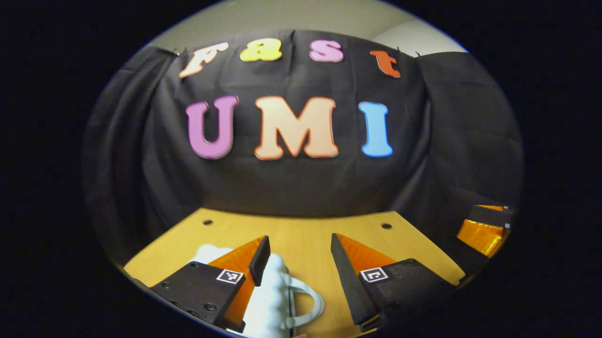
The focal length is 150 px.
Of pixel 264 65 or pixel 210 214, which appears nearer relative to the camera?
pixel 264 65

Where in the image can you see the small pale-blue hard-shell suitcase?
[270,301]

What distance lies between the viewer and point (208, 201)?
0.712 meters

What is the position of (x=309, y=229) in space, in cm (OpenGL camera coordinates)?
(3.7, -27.3, -58.6)

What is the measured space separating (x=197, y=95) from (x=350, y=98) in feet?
2.489

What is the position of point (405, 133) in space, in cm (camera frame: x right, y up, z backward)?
(56.1, 23.3, -64.0)

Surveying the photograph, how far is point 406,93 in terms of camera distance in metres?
0.576

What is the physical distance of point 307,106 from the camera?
585 millimetres

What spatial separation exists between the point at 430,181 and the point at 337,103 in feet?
2.322

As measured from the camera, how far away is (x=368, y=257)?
7.9 cm

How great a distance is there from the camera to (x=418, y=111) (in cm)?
60.5

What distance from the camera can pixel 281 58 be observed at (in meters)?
0.530

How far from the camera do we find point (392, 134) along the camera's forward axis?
0.636 m

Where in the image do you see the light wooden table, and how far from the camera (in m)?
(301,234), 0.550 m

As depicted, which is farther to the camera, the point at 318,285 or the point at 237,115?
the point at 237,115

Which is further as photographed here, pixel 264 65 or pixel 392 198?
pixel 392 198

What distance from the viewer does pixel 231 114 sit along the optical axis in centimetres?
57.5

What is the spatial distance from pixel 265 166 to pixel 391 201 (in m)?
0.718

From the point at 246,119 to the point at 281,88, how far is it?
8.66 inches
